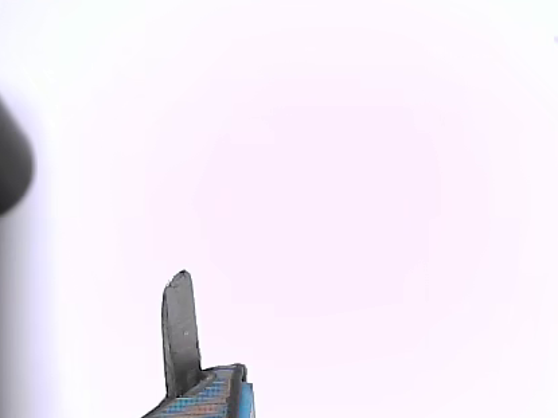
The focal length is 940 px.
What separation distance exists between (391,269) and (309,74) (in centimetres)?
8.1

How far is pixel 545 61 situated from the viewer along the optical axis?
0.325 m

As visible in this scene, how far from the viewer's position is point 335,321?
0.293 meters

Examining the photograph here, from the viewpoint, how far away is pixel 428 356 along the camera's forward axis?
0.284 meters

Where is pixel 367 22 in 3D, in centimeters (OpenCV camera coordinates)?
(3.3, -7.0, 34.2)

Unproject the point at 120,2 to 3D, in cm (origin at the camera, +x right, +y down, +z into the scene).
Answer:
(-6.5, -8.3, 36.1)

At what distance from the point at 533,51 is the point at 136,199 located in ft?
0.502

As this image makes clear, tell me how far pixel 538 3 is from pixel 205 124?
13.4 cm

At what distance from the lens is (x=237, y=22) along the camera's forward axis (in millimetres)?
349

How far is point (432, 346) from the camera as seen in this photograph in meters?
0.285

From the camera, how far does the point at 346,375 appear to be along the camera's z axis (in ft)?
0.933

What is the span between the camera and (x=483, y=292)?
0.290 meters

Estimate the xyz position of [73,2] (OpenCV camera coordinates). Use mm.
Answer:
(-86, -85, 365)

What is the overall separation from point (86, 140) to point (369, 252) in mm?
112

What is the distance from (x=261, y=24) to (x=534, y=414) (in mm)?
175

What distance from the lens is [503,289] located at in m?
0.290

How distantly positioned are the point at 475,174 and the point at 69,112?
15.1 cm

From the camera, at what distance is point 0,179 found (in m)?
0.314
